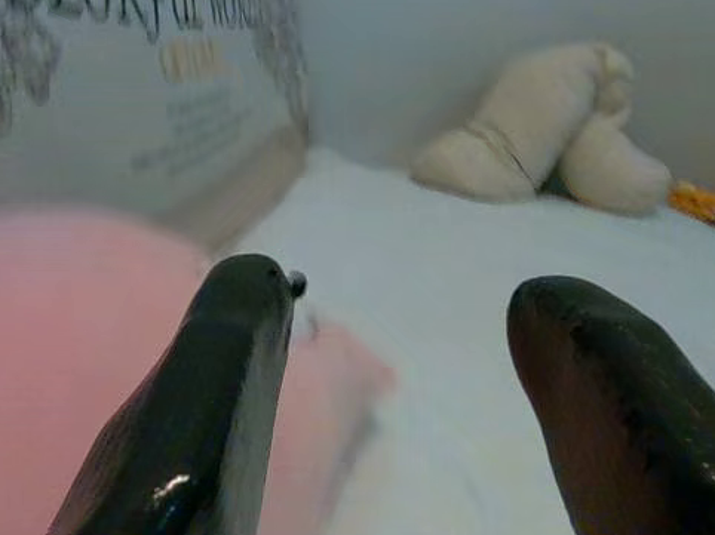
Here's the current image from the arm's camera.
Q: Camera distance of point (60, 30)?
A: I'd say 0.418 meters.
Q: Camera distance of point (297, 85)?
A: I'd say 1.177 meters.
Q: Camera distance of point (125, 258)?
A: I'd say 0.282 meters.
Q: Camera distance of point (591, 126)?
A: I'd say 1.096 meters.
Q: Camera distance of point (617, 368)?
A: I'd say 0.071 meters.
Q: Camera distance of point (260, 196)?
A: I'd say 0.848 meters.
